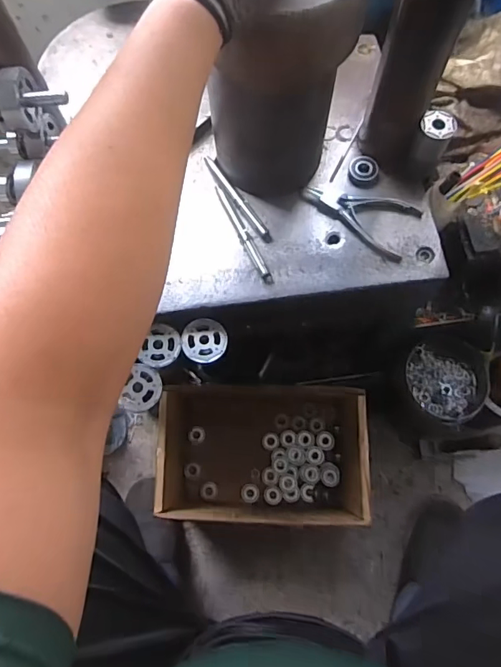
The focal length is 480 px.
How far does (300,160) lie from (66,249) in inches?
15.47

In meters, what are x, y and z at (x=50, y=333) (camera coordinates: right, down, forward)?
(-0.090, 0.000, 0.210)

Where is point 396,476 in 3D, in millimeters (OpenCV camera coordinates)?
(261, 255, 891)

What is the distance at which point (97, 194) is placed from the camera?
229 millimetres

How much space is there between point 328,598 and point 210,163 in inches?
28.93

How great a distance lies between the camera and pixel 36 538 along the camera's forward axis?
0.202 meters

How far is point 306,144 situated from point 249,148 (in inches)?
3.21

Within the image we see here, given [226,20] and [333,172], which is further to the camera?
[333,172]

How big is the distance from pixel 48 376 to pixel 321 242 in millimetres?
399

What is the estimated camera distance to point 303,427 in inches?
34.58

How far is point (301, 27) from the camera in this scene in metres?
0.336

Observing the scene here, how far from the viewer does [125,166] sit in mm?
238

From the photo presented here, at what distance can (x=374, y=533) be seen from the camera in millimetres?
880

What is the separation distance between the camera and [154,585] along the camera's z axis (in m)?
0.544

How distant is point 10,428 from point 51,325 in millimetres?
46

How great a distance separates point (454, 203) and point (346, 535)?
0.589 m

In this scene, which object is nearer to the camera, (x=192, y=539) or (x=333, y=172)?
(x=333, y=172)

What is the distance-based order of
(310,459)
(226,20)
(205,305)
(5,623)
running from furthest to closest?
(310,459)
(205,305)
(226,20)
(5,623)

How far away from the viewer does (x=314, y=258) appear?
0.543 metres

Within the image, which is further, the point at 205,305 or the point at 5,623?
the point at 205,305

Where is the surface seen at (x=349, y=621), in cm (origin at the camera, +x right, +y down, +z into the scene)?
(16.3, 47.7, 84.2)

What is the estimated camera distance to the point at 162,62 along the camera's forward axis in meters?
0.256

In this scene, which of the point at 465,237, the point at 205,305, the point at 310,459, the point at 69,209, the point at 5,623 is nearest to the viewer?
the point at 5,623
